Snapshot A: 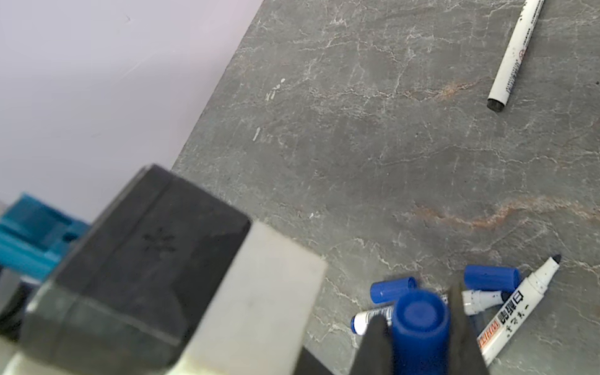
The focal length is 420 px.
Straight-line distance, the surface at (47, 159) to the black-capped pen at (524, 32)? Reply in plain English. It's about 24 in.
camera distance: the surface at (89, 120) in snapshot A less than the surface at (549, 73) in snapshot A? no
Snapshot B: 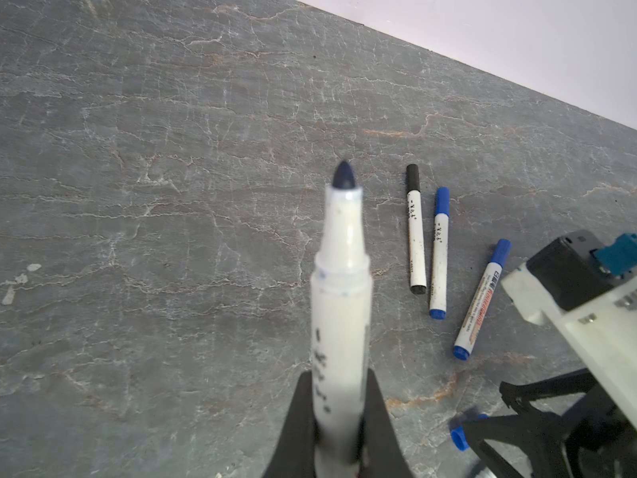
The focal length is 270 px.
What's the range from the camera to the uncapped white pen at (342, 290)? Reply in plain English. It's about 2 in away.
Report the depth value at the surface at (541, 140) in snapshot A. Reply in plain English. The depth is 10 in.
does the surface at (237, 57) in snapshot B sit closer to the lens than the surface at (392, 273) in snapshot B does no
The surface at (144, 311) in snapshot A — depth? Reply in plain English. Somewhere near 3 in.
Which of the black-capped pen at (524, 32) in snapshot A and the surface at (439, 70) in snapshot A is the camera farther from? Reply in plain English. I think the surface at (439, 70) in snapshot A.
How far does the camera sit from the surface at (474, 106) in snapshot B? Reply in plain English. 15 in.
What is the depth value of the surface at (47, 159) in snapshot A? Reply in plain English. It's roughly 26 in from the lens.
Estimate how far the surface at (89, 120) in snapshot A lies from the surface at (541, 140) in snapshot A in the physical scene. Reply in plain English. The distance is about 23 in.
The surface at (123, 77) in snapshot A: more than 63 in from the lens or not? no
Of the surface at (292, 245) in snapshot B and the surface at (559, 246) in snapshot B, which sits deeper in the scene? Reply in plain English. The surface at (292, 245) in snapshot B, by depth.
